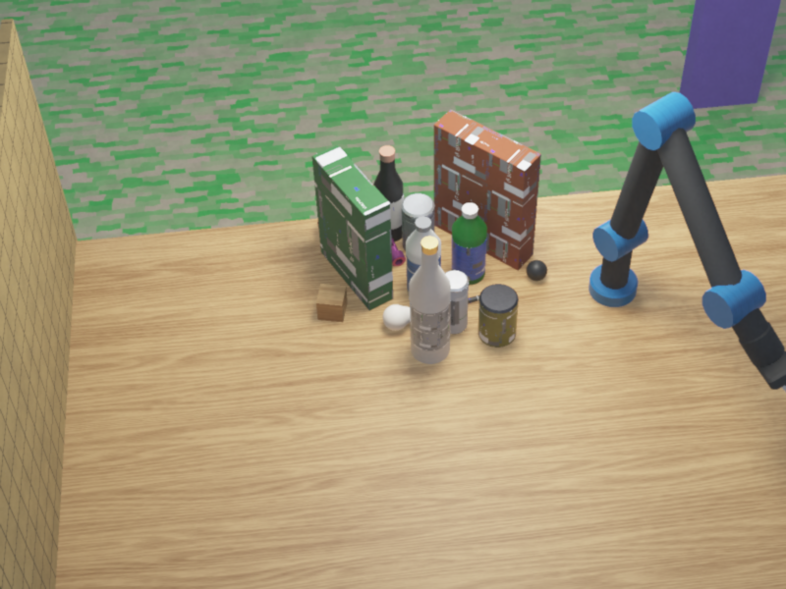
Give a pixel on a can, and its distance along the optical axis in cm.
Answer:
(497, 315), 256.6 cm

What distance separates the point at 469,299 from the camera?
2710 millimetres

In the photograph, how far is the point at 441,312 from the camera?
251.5 centimetres

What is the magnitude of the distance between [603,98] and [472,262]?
6.430 ft

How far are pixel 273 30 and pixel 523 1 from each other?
883mm

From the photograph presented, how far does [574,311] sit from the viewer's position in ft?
8.85

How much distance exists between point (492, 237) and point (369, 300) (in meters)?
0.28

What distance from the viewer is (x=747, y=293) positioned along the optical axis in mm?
2278

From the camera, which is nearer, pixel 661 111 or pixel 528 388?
pixel 661 111

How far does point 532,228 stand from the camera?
272.2 cm

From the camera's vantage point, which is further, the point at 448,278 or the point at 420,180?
the point at 420,180

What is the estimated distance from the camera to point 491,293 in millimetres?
2589

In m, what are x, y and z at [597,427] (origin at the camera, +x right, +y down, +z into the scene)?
(0.375, 0.244, 2.517)

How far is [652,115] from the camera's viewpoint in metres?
2.28

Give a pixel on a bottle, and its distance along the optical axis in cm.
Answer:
(469, 244), 265.8 cm

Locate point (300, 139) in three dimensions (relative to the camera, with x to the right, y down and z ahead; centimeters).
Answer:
(-29.7, -49.6, 439.8)

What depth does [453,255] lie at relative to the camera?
2710 millimetres

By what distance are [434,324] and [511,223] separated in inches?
11.46
